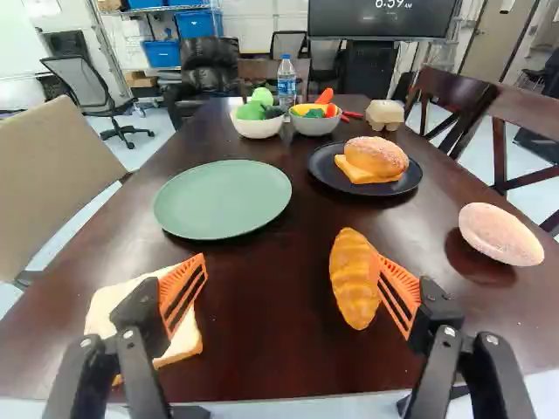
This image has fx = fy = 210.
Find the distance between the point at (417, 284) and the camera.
13.4 cm.
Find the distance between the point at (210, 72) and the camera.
239.8 cm.
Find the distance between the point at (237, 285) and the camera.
26.5 cm.
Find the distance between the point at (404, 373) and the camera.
19.4 cm.
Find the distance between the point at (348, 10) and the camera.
217.4 cm.
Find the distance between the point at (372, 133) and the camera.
65.7 cm.
